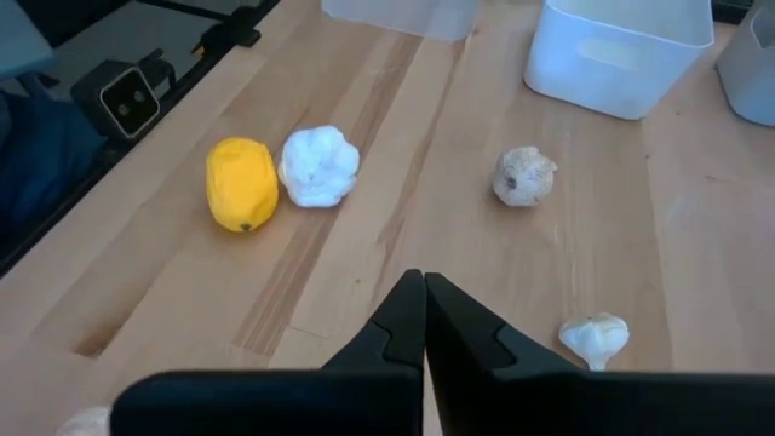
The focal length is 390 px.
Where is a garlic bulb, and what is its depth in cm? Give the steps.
Position in the image: (596, 334)
Edges: (577, 354), (613, 315)
Size in pixels = √((613 − 577)² + (354 − 315)²) = 53 px
Physical size ≈ 3.1 cm
Distance from the camera = focal length × physical size / size in pixels = 390 × 3.1 / 53 = 22.8 cm
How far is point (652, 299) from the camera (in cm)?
26.4
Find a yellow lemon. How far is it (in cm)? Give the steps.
Position in the image: (244, 191)
Edges: (242, 138), (242, 230)
Size in pixels = 230 − 138 = 92 px
Physical size ≈ 6.2 cm
Distance from the camera = focal length × physical size / size in pixels = 390 × 6.2 / 92 = 26.3 cm
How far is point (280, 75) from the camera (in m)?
0.390
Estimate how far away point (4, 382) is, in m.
0.213
